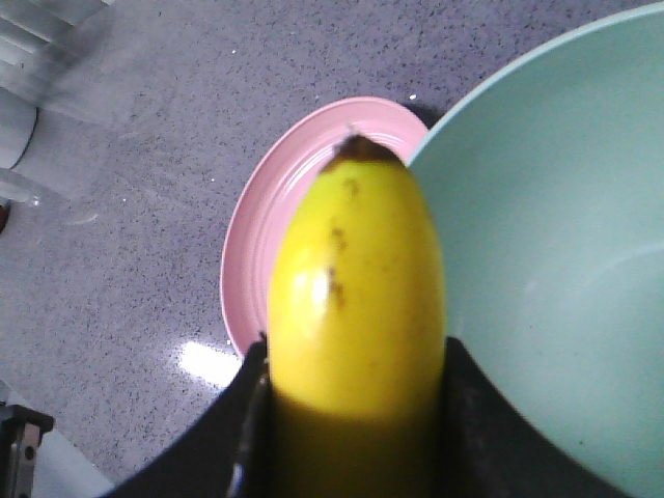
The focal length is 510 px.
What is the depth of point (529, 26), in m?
0.307
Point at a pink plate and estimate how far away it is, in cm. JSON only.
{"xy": [275, 189], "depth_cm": 40.6}
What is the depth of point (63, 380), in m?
0.575
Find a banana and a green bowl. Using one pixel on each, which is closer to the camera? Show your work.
Banana: at (356, 308), depth ~ 8.2 cm
Green bowl: at (541, 171), depth ~ 21.8 cm
Depths: 8.2 < 21.8
Closer to the camera: banana
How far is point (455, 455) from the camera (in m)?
0.077
